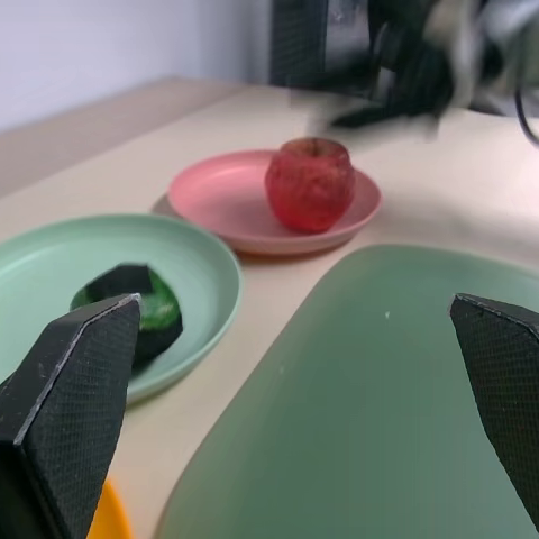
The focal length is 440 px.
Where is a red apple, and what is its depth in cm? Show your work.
Pixel: (310, 183)
Edges: (264, 185), (354, 185)
Apparent size = 354 − 264 = 90 px
Physical size ≈ 7.3 cm
Distance from the camera = focal length × physical size ÷ apparent size = 440 × 7.3 ÷ 90 = 35.7 cm
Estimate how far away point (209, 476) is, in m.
0.197
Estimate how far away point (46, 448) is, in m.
0.060
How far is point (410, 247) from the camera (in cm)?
35.9
